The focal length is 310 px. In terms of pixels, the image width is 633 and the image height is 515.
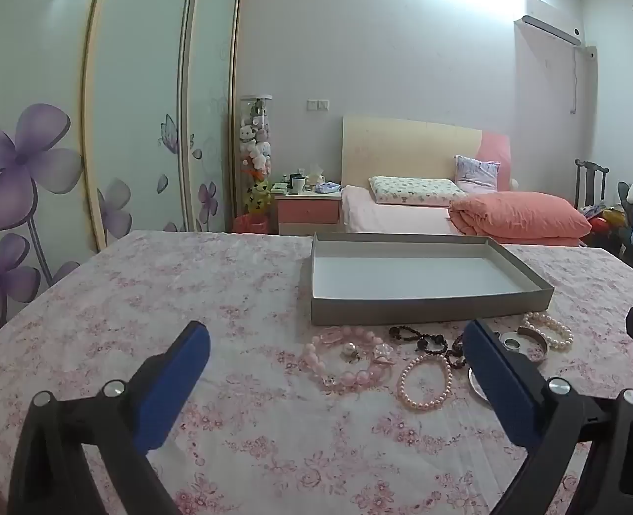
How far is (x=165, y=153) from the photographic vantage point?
1.32 meters

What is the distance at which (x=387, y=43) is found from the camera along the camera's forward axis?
6.278 feet

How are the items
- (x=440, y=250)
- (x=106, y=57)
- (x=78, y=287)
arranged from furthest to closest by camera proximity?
(x=106, y=57)
(x=440, y=250)
(x=78, y=287)

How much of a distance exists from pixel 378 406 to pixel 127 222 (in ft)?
3.94

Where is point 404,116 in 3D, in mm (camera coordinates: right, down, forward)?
(691, -1111, 2155)

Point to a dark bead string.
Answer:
(418, 340)

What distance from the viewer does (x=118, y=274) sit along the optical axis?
1.358 ft

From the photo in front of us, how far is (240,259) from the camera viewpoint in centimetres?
48.0

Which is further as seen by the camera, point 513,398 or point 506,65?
point 506,65

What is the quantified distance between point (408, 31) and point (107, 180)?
2339mm

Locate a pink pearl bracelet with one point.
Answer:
(426, 382)

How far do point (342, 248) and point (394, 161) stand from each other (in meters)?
1.95

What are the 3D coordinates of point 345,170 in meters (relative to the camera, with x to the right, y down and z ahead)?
(0.223, -0.665, 2.266)

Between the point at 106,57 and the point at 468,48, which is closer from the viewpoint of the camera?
the point at 106,57

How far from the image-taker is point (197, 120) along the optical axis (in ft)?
5.21

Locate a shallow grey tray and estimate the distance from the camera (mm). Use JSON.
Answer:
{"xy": [431, 305], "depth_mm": 315}

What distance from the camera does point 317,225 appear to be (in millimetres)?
2158

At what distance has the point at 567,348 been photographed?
25.4cm

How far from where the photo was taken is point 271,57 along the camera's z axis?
1.99 m

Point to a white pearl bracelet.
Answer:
(550, 330)

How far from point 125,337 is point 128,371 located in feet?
0.19

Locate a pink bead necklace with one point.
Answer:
(339,365)
